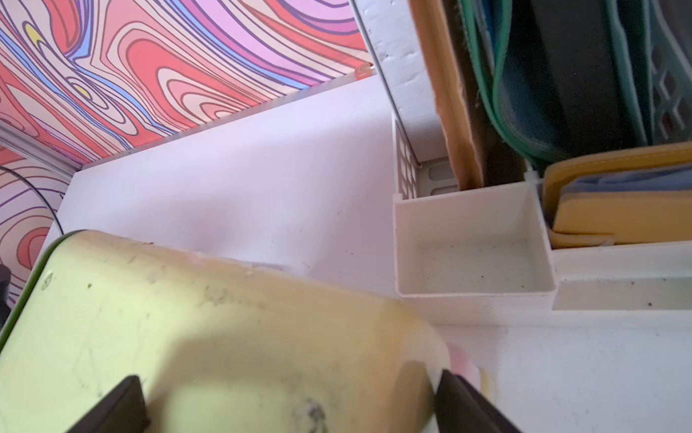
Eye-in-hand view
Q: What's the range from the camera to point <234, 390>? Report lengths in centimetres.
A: 8.0 cm
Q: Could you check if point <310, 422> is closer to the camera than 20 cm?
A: yes
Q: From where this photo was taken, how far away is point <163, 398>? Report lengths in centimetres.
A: 8.6 cm
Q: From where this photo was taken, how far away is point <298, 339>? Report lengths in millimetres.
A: 81 mm
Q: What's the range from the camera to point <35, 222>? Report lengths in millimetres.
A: 674 mm
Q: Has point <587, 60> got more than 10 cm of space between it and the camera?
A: yes
